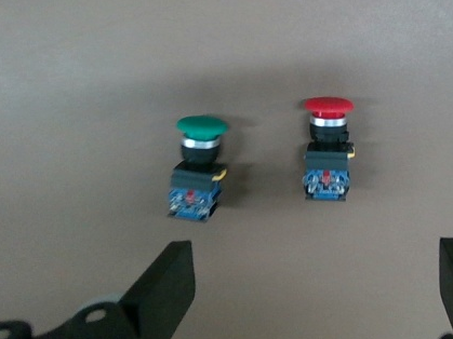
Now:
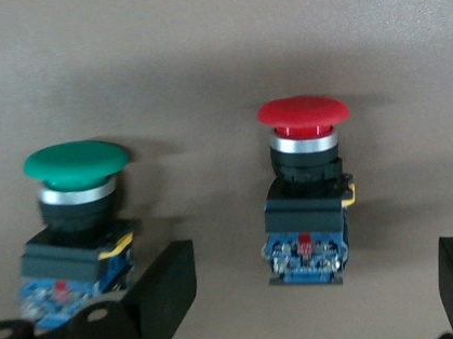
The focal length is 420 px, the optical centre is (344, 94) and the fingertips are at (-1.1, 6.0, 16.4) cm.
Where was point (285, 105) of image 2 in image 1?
[319, 100]
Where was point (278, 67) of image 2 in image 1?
[315, 78]
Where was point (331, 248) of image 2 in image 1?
[340, 180]
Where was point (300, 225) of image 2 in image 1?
[324, 166]
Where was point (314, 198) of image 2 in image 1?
[332, 151]
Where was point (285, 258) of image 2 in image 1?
[315, 184]
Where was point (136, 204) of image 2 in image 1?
[228, 154]
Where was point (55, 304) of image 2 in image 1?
[186, 204]
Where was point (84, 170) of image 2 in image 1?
[207, 130]
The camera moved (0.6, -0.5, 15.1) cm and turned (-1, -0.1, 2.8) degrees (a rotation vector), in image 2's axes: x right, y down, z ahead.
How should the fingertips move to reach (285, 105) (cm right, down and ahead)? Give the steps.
Same point in image 1: (319, 100)
Lens distortion: small
Corrected for the turn = (319, 100) rotated by (1, 0.1, -2.8) degrees = (320, 94)
Disparity in x = 320 - 285 = 35 px
Pixels from centre = 320 - 344 = -24 px
Depth = (focal length × move right - pixels from centre × move ahead) / disparity = (420 × 0.6 - (-24) × 15.1) / 35 = (252 - (-362.4)) / 35 = 614.4 / 35 = 17.6 cm
Right of the camera = (x - centre x) × depth / focal length = (285 - 344) × 17.6 / 420 = -2.5 cm
Down from the camera = (y - centre y) × depth / focal length = (105 - 94) × 17.6 / 420 = 0.5 cm
From the fingertips = (right, down, depth) - fingertips = (-2.5, 0.5, 17.6) - (-1.1, 6.0, 16.4) = (-1.4, -5.5, 1.2) cm
Between the fingers? no
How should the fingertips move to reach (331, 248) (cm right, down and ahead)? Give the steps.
Same point in image 1: (340, 180)
Lens distortion: small
Corrected for the turn = (340, 180) rotated by (1, 0.1, -2.8) degrees = (345, 172)
Disparity in y = 172 - 248 = -76 px
Pixels from centre = 172 - 94 = 78 px
Depth = (focal length × move down - pixels from centre × move ahead) / disparity = (420 × (-0.5) - 78 × 15.1) / (-76) = (-210 - 1177.8) / (-76) = -1387.8 / (-76) = 18.3 cm
Right of the camera = (x - centre x) × depth / focal length = (331 - 344) × 18.3 / 420 = -0.6 cm
Down from the camera = (y - centre y) × depth / focal length = (248 - 94) × 18.3 / 420 = 6.7 cm
From the fingertips = (right, down, depth) - fingertips = (-0.6, 6.7, 18.3) - (-1.1, 6.0, 16.4) = (0.5, 0.7, 1.9) cm
Between the fingers? no
